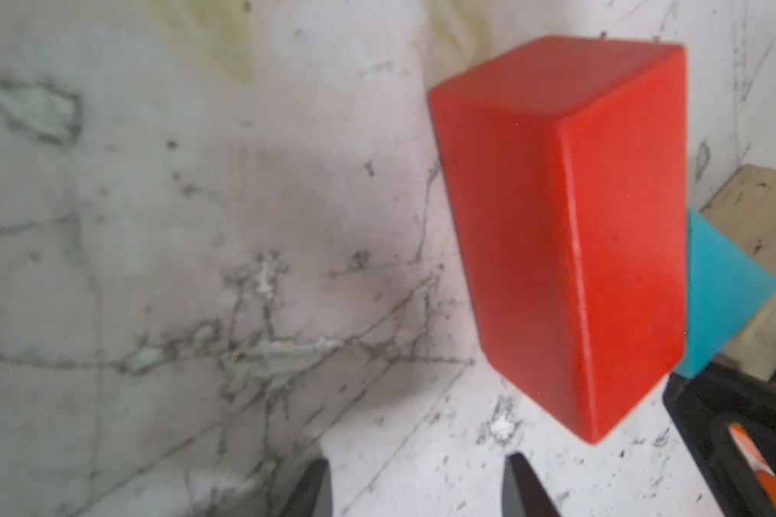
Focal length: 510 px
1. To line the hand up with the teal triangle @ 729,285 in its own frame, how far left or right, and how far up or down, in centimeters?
6.7 right and 2.2 up
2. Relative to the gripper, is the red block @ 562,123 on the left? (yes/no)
No
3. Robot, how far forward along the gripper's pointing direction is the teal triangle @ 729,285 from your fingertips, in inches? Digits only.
1.1
